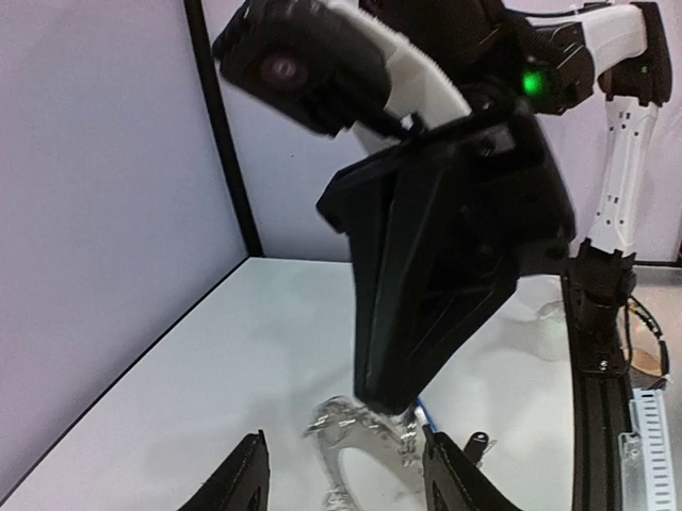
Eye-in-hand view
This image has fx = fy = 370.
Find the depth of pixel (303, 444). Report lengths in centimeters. 40.7 centimeters
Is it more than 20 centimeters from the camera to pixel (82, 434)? yes
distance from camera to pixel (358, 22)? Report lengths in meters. 0.105 meters
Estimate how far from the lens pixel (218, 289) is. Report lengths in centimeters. 79.6 centimeters
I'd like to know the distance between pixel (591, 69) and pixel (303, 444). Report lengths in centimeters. 47.4 centimeters
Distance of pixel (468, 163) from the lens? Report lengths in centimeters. 12.0 centimeters
